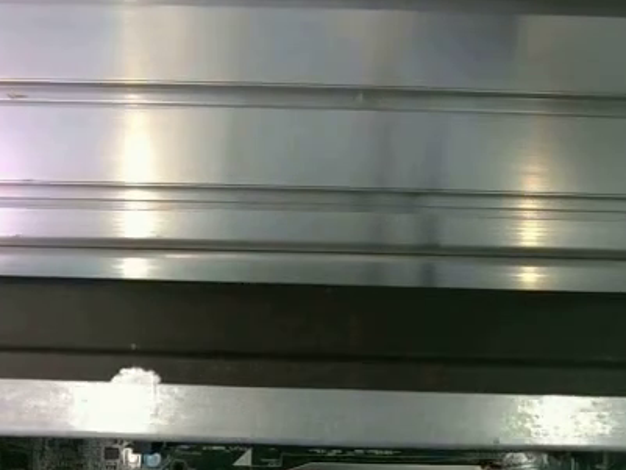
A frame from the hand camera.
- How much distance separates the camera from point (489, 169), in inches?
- approx. 9.8 in
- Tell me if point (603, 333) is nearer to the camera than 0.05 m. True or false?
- false
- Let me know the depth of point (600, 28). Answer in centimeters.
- approx. 25.3 cm
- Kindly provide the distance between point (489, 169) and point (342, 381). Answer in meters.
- approx. 0.195 m
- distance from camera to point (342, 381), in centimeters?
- approx. 7.1 cm
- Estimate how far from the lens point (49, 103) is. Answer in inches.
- approx. 9.5 in
